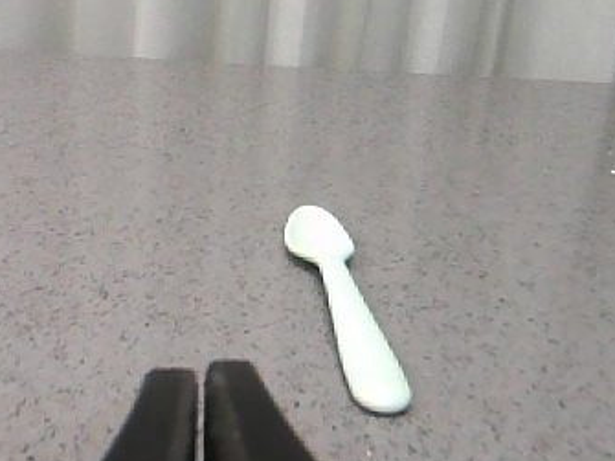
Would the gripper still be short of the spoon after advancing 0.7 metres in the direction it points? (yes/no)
no
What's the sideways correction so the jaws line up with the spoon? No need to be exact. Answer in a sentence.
The side-to-side move that centers the gripper on the spoon is 0.06 metres right.
